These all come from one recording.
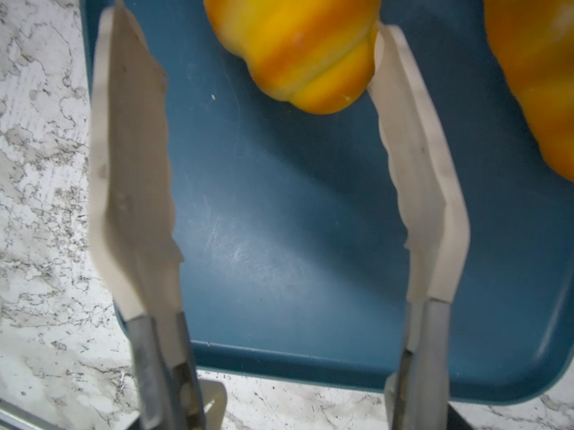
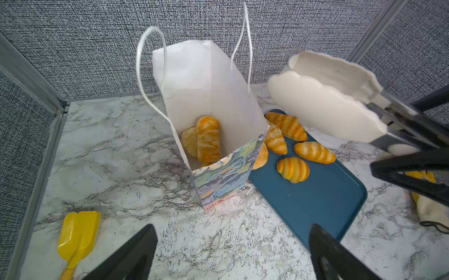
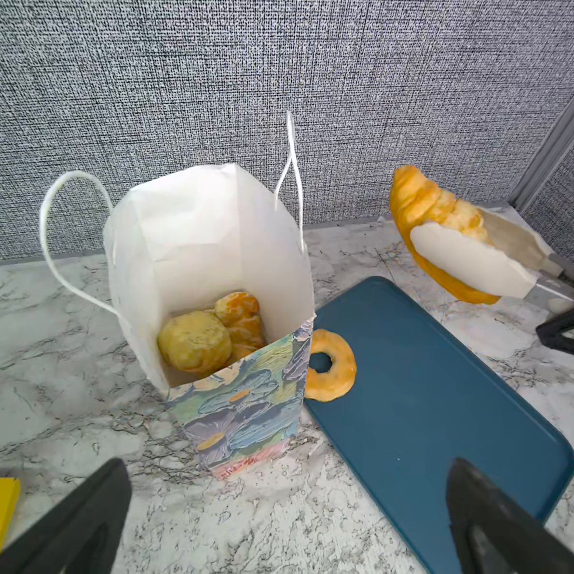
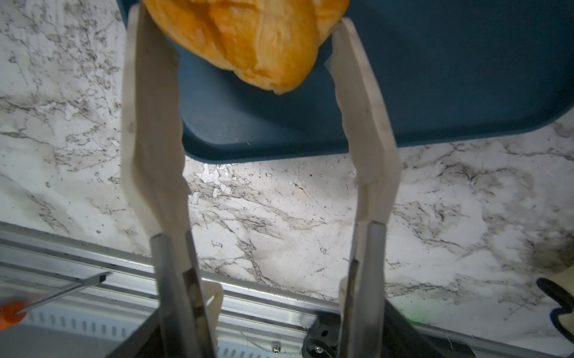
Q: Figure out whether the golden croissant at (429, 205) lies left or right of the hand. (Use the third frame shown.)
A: For the golden croissant at (429, 205), it's right.
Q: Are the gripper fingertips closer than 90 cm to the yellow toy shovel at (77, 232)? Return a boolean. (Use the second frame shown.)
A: True
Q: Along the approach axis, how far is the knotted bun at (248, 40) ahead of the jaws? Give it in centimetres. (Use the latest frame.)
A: Estimated 3 cm.
